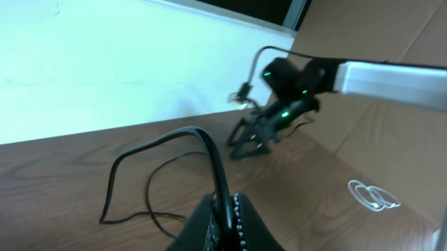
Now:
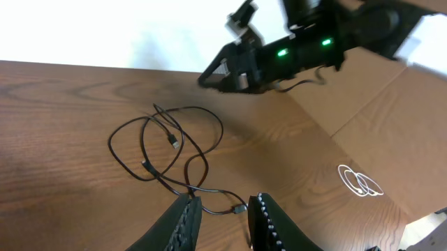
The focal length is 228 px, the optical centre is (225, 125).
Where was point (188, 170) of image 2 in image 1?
hidden
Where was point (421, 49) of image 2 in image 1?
moved
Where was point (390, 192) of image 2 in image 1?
[408, 200]
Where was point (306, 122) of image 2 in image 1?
[306, 144]
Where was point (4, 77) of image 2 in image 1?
[11, 159]
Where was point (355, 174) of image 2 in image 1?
[367, 188]
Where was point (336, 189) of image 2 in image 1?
[351, 208]
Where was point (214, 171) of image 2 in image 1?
hidden
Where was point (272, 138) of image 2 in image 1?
[275, 167]
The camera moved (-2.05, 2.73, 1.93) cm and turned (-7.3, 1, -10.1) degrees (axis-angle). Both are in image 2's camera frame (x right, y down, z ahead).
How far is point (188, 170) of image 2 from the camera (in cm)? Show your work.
Match in image 1: hidden, so can't triangulate
Depth by eye ~ 49.6 cm
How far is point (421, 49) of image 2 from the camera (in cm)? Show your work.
Match in image 1: it moved, so can't triangulate
Depth by eye ~ 24.5 cm
